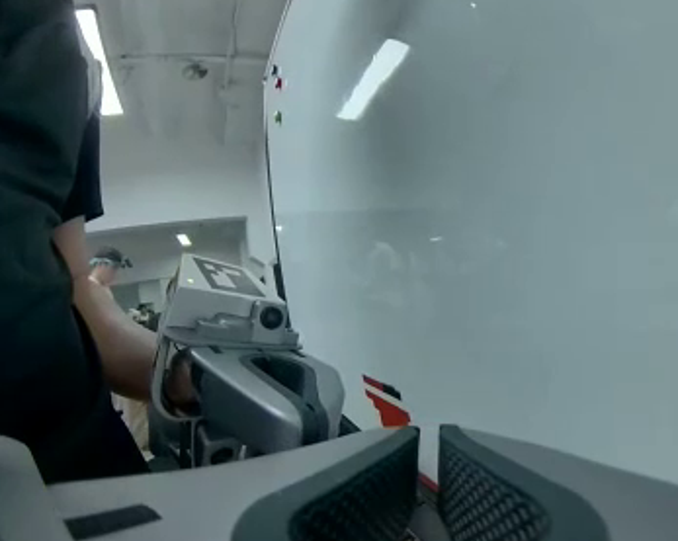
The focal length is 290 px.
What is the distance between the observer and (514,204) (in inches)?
5.35

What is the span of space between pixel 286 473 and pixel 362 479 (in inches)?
0.83

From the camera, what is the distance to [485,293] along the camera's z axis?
16.6 centimetres

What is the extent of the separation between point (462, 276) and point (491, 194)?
60 millimetres

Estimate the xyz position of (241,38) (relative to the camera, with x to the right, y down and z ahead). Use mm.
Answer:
(-863, -1781, 2072)

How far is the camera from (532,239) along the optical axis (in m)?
0.128

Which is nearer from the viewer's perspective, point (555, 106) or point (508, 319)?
point (555, 106)

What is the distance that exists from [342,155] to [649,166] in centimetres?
31.4

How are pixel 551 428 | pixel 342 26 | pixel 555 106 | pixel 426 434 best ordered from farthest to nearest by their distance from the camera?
pixel 342 26, pixel 426 434, pixel 551 428, pixel 555 106

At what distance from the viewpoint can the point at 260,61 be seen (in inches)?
93.62

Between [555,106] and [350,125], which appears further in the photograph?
[350,125]

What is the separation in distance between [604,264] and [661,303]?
3.0 centimetres

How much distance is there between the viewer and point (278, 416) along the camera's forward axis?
0.431 feet

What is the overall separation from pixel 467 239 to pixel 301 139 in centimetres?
42.2

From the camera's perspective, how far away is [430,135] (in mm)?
194

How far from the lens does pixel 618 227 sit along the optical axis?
8.5 centimetres

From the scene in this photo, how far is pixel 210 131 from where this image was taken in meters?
3.364

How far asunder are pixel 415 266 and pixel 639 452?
198mm

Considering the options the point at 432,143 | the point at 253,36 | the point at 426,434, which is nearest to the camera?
the point at 432,143

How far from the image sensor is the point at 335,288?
0.438 meters

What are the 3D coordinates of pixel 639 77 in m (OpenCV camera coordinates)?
(0.108, -0.081, 0.065)

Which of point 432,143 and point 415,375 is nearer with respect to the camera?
point 432,143

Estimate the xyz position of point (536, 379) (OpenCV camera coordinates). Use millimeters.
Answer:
(108, 63, 134)
